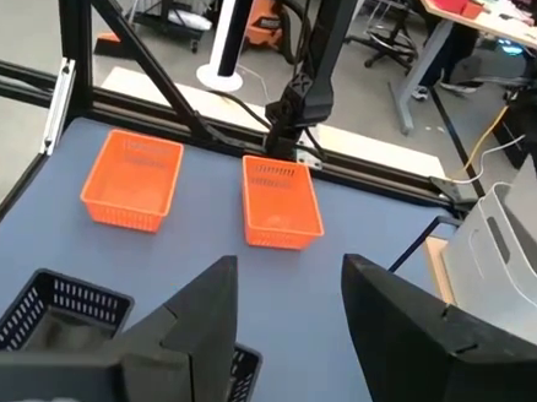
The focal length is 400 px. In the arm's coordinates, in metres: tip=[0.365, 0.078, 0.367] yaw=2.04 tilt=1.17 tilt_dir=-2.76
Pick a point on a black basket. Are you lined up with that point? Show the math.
Black basket: at (65, 315)
Where the gripper would land if it went straight down: below the picture
Gap right in the picture ~ -0.156 m
Gap up in the picture ~ 0.173 m
Picture right, in the arm's axes = (cos(yaw), sin(yaw)) = (cos(2.04), sin(2.04)) = (-0.452, 0.892)
Picture up, in the arm's axes = (-sin(yaw), cos(yaw)) = (-0.892, -0.452)
Move = gap right * picture right + gap up * picture up = -0.156 * (-0.452, 0.892) + 0.173 * (-0.892, -0.452) = (-0.084, -0.217) m
Goal = tip + move = (0.365, 0.078) + (-0.084, -0.217) = (0.281, -0.139) m
Distance to move = sqrt((-0.084)**2 + (-0.217)**2) = 0.233 m
Lined up (within 0.02 m)? 0.233 >= 0.02, so no
